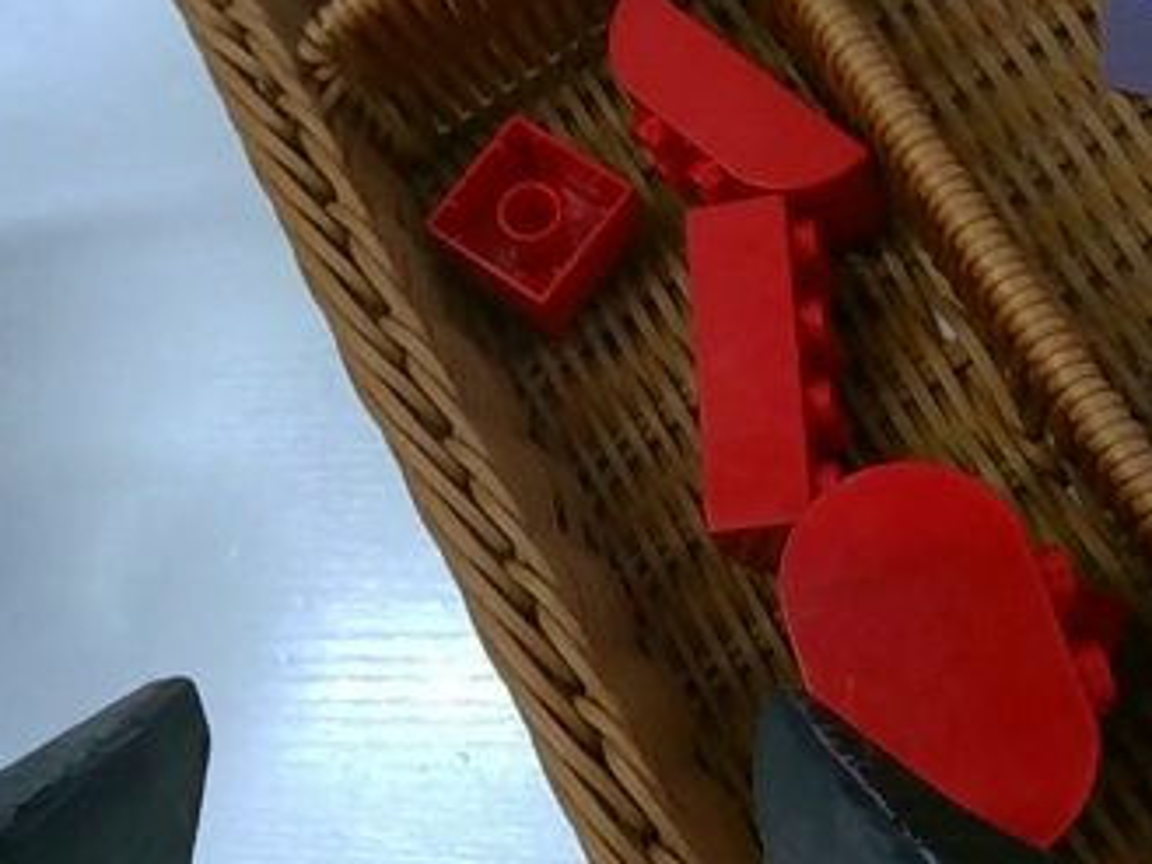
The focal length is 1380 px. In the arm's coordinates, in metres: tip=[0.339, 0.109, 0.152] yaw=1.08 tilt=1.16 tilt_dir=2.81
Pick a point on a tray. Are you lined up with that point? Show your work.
Tray: pixel (425, 418)
Spot straight below the gripper: (666, 782)
Error right in the image ~ -0.041 m
Error up in the image ~ 0.066 m
Image right, in the arm's axes = (cos(yaw), sin(yaw)) = (cos(1.08), sin(1.08)) = (0.471, 0.882)
Image up, in the arm's axes = (-sin(yaw), cos(yaw)) = (-0.882, 0.471)
Move = error right * image right + error up * image up = -0.041 * (0.471, 0.882) + 0.066 * (-0.882, 0.471) = (-0.078, -0.005) m
Target = tip + move = (0.339, 0.109) + (-0.078, -0.005) = (0.261, 0.104) m
Length of the move = sqrt((-0.078)**2 + (-0.005)**2) = 0.078 m
Lined up (within 0.02 m)? 0.078 >= 0.02, so no
